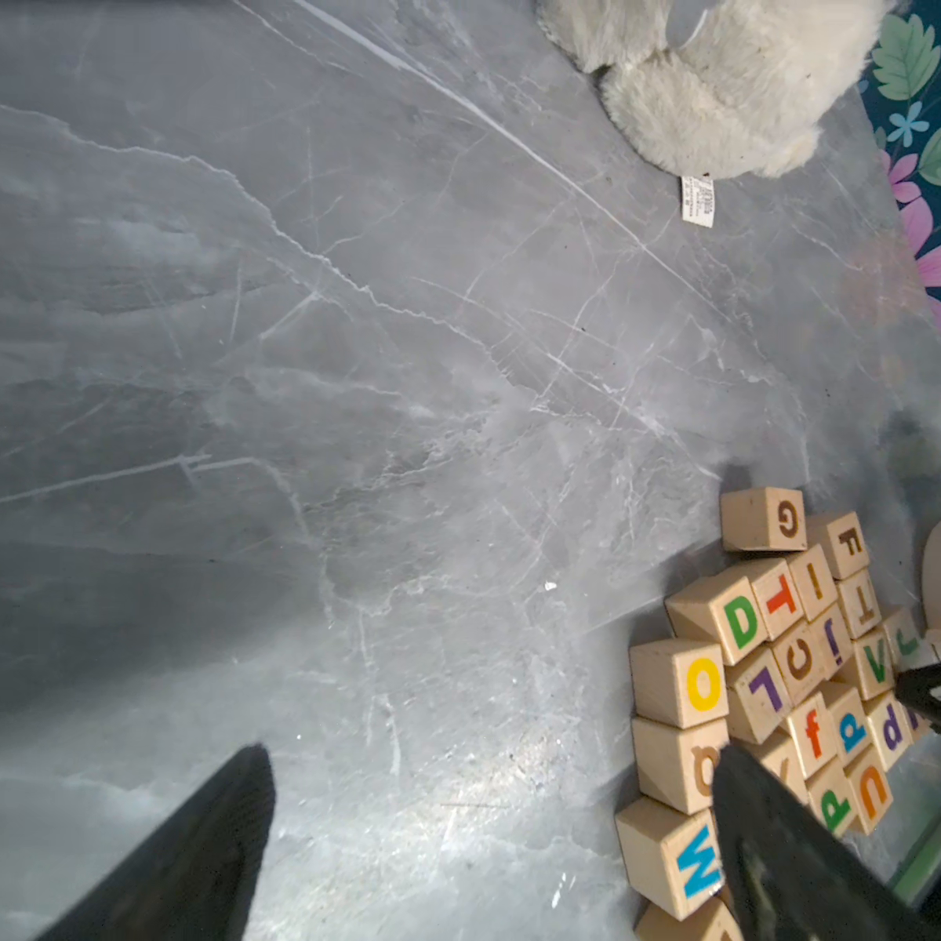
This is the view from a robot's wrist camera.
In the gripper's forward direction, the gap from the tips to the light-wood letter block at [676, 668] measures 101 mm.
The lateral correction needed for the light-wood letter block at [676, 668] is to the right.
